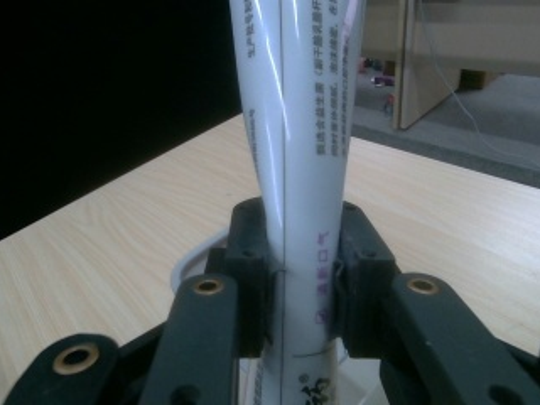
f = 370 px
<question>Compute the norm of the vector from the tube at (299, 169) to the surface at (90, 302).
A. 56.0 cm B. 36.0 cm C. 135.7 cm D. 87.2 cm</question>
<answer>B. 36.0 cm</answer>
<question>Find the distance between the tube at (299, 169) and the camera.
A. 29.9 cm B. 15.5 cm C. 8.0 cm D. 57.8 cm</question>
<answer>C. 8.0 cm</answer>
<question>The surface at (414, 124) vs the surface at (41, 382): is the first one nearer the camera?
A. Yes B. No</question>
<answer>B. No</answer>
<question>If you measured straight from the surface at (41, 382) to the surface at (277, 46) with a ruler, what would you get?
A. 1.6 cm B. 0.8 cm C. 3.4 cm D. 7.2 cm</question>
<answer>D. 7.2 cm</answer>
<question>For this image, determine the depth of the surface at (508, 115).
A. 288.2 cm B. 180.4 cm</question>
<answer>B. 180.4 cm</answer>
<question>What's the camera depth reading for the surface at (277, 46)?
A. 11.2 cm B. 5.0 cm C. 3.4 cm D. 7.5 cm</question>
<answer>D. 7.5 cm</answer>
